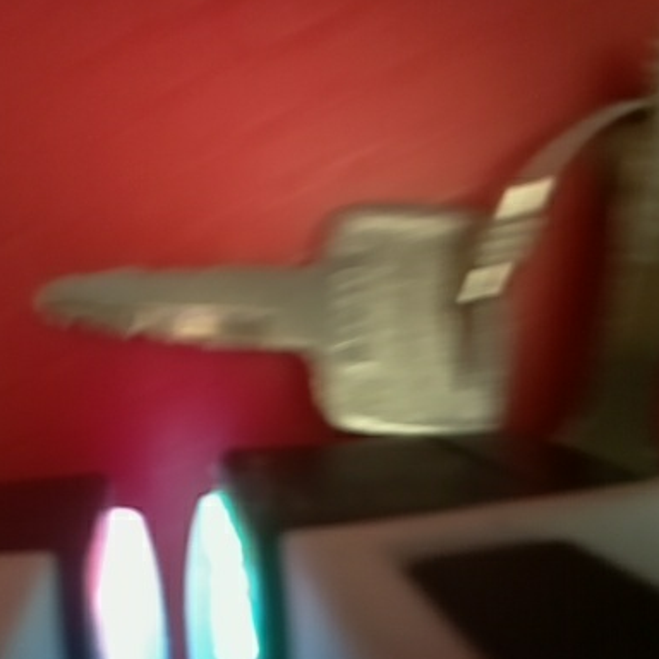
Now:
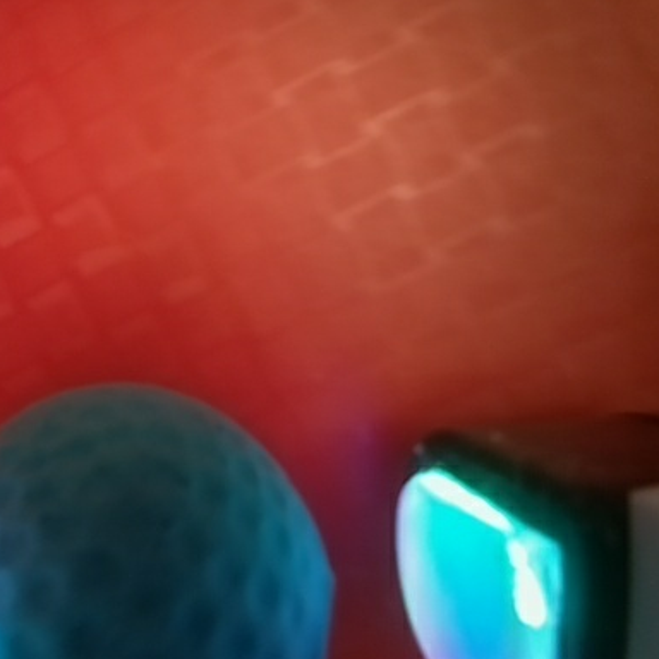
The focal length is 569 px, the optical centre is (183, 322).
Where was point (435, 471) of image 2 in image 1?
on the gripper
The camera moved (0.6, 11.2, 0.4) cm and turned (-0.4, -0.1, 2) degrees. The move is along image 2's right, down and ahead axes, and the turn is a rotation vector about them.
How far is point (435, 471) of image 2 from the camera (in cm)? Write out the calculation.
Same point in image 1: it moves with the camera, so can't triangulate
Depth by eye ≈ 6.5 cm
